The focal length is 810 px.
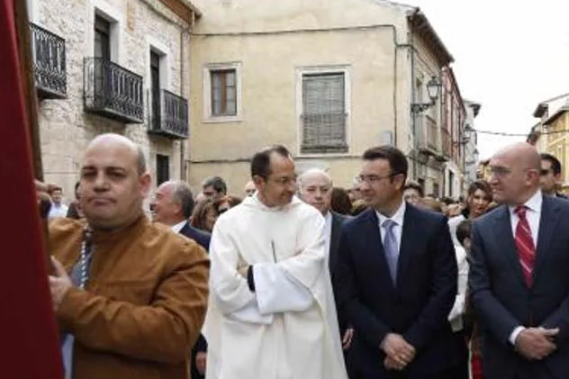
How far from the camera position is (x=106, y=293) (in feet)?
7.95

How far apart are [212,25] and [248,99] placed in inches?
97.8

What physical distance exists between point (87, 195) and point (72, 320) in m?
0.41

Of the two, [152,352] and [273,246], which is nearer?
[152,352]

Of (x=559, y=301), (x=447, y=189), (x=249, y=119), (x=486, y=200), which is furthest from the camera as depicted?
(x=447, y=189)

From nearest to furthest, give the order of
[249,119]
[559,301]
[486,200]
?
[559,301]
[486,200]
[249,119]

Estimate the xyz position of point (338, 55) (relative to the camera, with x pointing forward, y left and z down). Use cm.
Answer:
(2620, -177, -426)

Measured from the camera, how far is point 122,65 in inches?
782

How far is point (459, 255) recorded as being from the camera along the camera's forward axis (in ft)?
19.5

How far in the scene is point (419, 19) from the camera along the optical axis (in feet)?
88.1

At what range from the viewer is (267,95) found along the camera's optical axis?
2595cm

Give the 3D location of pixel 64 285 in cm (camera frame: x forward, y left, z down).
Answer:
(226, 60, 27)

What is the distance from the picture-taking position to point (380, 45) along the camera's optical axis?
2611 cm

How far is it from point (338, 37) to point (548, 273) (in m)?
23.0

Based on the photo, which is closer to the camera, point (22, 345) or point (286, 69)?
point (22, 345)

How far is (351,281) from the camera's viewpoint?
14.0 feet

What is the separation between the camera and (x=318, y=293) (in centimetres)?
410

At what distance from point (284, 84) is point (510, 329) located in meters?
22.7

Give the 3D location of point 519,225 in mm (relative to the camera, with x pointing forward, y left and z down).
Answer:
(3940, -1165, 178)

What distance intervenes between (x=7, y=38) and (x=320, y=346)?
8.18ft

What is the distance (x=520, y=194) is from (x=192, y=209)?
118 inches

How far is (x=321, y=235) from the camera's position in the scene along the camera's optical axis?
4205 millimetres

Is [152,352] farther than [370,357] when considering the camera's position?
No
